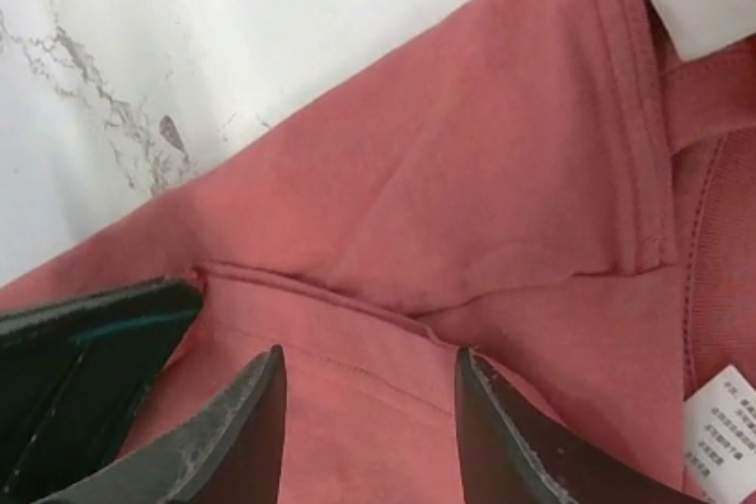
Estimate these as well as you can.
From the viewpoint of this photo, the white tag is 6.7 in away.
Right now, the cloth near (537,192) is 2.5 in from the gripper tips.
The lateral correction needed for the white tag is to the right.
